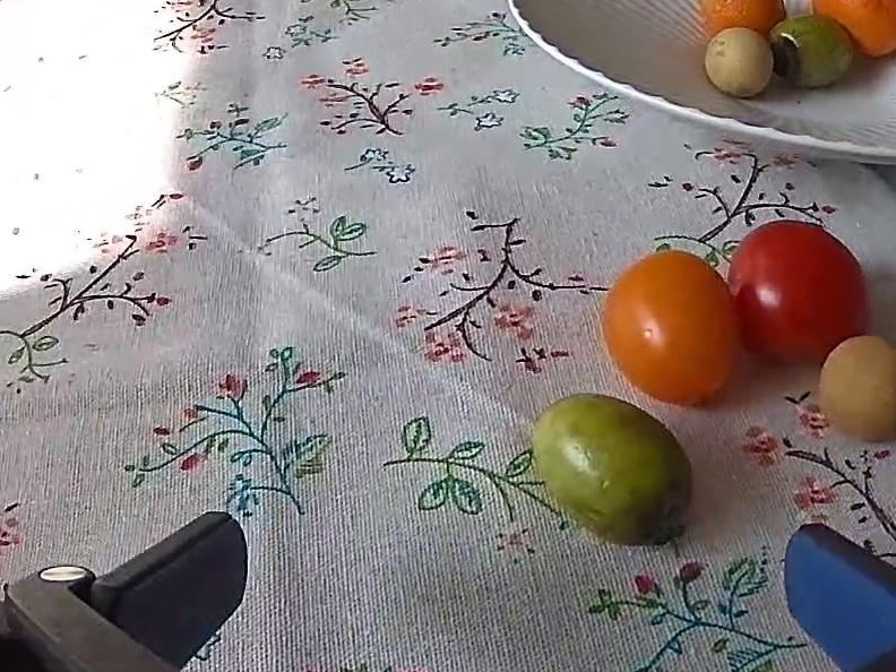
In a y-up frame laid over the photo, is the y component of the offset vector from the green fruit at 613,468 toward the red tomato at 797,280 positive or negative?
1) positive
2) negative
-> 1
If a cursor that belongs on the red tomato at 797,280 sat on the green fruit at 613,468 instead, which way would it be off, right or left?
1) right
2) left
-> 2
Seen from the camera, in which direction would pushing the green fruit at 613,468 sideways never bring it nearer to the red tomato at 797,280: right or left?
1) left
2) right
-> 1
